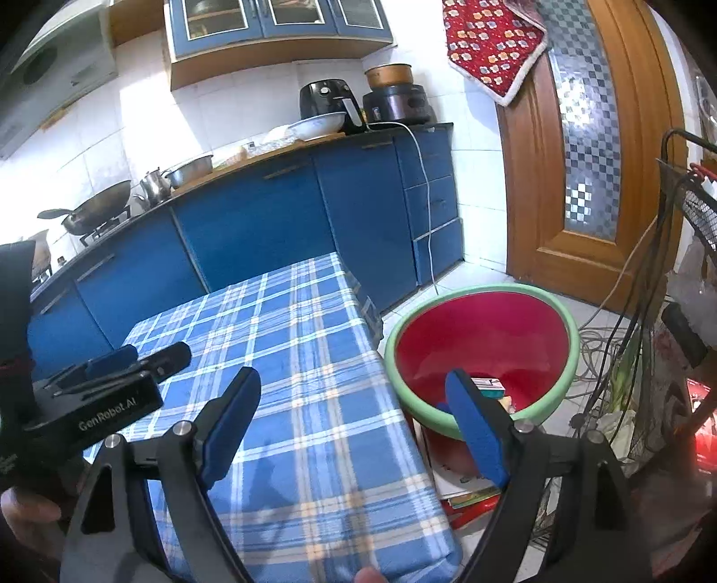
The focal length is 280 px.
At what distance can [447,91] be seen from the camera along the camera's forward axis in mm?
1004

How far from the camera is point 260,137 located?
3.682 feet

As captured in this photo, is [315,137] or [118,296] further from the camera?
[315,137]

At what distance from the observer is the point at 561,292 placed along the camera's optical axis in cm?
103.1

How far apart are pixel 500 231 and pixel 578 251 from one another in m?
0.44

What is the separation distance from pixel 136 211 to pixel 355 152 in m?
0.98

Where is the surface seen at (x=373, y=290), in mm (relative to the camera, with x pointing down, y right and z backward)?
(-25, 79, -1173)

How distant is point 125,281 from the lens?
58.3 cm

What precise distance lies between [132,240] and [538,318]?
3.061ft

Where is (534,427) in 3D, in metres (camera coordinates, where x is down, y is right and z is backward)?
(0.042, 0.057, -0.067)

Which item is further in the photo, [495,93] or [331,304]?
[495,93]

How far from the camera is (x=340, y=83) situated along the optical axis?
3.068ft

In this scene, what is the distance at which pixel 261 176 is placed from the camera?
2.432 feet

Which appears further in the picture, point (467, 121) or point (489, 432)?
point (467, 121)

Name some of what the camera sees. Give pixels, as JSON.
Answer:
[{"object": "black wire rack", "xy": [701, 212]}]

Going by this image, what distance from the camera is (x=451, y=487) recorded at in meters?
0.37

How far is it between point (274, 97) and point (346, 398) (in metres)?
1.42

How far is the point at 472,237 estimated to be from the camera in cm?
139.4
